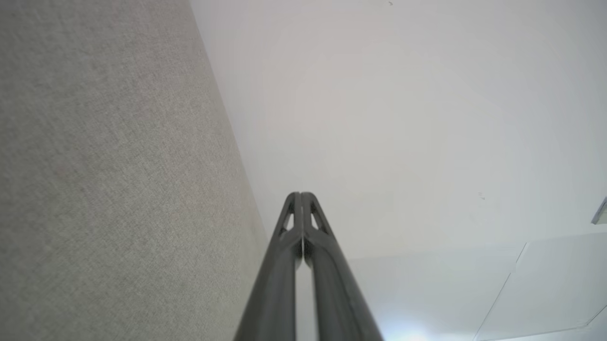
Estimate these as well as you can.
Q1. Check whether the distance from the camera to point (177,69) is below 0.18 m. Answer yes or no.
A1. no

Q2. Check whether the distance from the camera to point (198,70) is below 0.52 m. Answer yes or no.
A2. yes

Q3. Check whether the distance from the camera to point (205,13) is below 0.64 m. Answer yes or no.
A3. yes

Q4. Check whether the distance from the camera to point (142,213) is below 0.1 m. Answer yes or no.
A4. no

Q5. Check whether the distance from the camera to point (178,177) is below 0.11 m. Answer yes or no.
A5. no

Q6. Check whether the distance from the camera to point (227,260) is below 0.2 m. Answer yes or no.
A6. no

